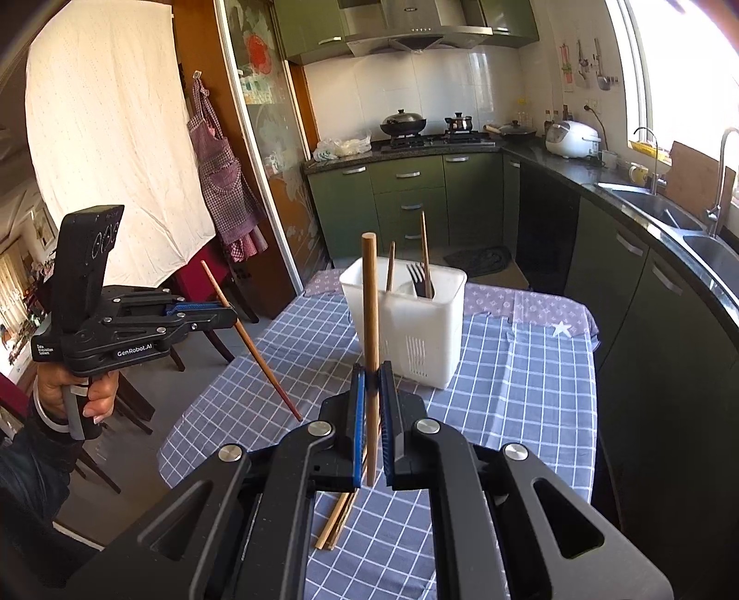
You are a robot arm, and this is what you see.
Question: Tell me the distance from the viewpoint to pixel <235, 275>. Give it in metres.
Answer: 1.648 m or so.

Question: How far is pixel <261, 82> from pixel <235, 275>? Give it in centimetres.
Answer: Roughly 118.3 cm in a straight line.

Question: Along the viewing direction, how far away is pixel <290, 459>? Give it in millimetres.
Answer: Close to 66 mm.

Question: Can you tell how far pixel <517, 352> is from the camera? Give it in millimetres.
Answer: Close to 385 mm.

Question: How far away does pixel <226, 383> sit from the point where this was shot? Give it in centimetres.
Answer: Somewhere near 45.0 cm.

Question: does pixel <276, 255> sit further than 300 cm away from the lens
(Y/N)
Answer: N

